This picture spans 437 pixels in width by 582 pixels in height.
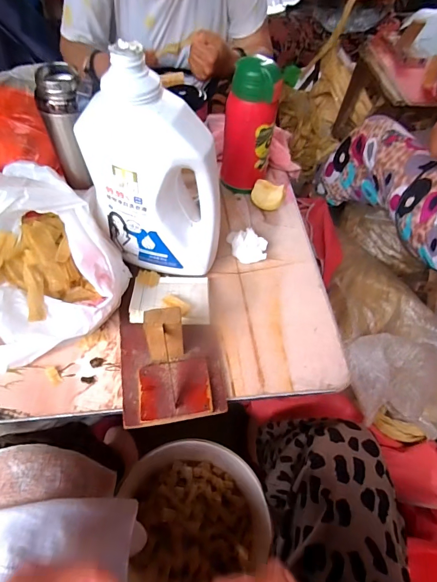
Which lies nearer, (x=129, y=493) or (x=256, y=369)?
(x=256, y=369)

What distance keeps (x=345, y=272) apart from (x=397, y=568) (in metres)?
0.638

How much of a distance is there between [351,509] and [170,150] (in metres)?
0.415

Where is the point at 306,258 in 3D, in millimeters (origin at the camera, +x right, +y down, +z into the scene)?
(141, -51, 552)

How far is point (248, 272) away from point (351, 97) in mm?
1088

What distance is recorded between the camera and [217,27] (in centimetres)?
85.3

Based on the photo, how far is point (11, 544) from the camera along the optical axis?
328mm

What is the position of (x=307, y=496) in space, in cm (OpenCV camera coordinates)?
(10.1, 23.4, 39.3)

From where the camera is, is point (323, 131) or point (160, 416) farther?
point (323, 131)

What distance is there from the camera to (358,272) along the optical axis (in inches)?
34.51

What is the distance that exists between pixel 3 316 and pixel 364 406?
0.639 m

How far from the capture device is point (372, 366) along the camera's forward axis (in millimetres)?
706

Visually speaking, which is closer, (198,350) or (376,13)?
(198,350)

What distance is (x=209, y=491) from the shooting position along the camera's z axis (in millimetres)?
677

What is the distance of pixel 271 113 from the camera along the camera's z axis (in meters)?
0.511

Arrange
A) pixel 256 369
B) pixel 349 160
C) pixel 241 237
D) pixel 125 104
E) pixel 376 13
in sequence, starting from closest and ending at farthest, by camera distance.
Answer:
pixel 125 104
pixel 256 369
pixel 241 237
pixel 349 160
pixel 376 13

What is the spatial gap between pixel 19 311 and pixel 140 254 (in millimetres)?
160

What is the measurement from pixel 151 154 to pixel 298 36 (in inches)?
52.84

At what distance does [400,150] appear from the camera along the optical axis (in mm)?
820

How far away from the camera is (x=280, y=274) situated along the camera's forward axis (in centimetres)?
52.2

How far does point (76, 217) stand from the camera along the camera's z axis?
1.320ft

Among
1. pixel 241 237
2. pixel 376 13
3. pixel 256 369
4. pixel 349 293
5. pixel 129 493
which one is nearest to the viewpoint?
pixel 256 369

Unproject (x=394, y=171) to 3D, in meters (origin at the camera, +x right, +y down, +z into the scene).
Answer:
(0.421, -0.285, 0.826)
